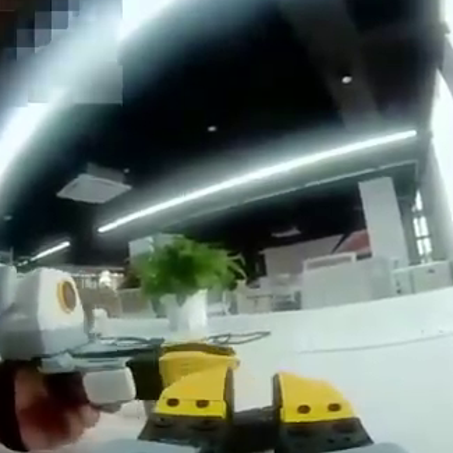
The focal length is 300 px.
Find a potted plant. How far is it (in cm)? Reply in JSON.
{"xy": [177, 273], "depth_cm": 91.0}
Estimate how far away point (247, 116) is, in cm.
318.7
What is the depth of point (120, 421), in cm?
23.5
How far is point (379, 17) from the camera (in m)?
1.86
